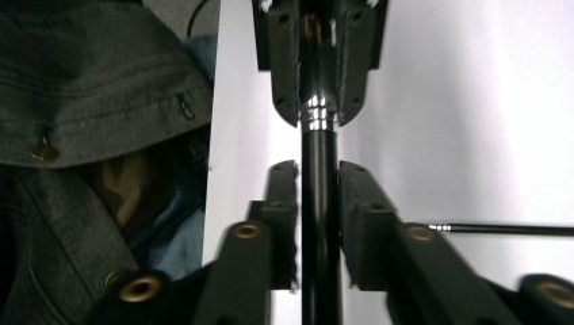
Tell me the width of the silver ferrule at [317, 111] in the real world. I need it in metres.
0.012

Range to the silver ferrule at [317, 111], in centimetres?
9.7

